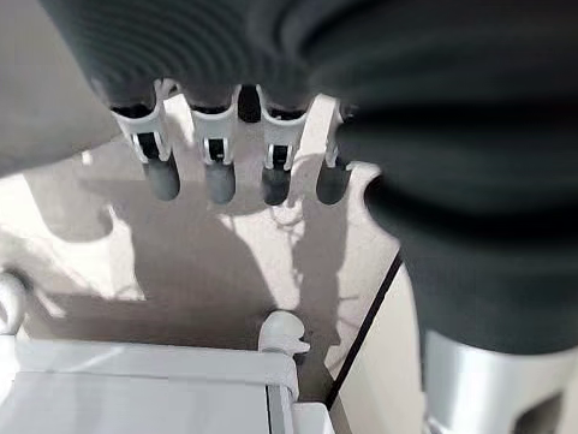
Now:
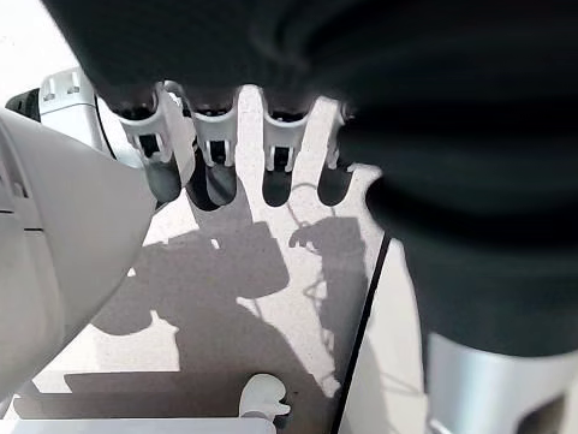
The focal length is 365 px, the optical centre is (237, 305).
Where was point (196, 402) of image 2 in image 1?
[212, 335]
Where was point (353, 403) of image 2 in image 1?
[370, 347]
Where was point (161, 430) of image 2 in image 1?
[180, 361]
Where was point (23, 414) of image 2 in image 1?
[35, 333]
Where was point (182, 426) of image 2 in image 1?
[200, 357]
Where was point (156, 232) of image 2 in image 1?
hidden
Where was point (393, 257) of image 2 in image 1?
hidden
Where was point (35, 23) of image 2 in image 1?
out of view
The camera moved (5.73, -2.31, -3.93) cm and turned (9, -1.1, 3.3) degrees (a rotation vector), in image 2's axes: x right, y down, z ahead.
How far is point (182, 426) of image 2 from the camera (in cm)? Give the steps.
Same point in image 1: (200, 357)
Lens distortion: small
With the camera's turn undone = (200, 357) rotated by (-9, 1.1, -3.3) degrees = (211, 419)
Shift in x = 211 - 182 = 29 px
Pixels from centre = 211 - 237 = -26 px
Depth = (focal length * move right - pixels from centre * move ahead) / shift = (365 * 5.73 - (-26) * (-3.93)) / 29 = (2091.45 - 102.18) / 29 = 1989.27 / 29 = 68.6 cm
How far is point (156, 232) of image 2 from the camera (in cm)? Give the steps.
Same point in image 1: hidden, so can't triangulate
Depth ~ 66.2 cm
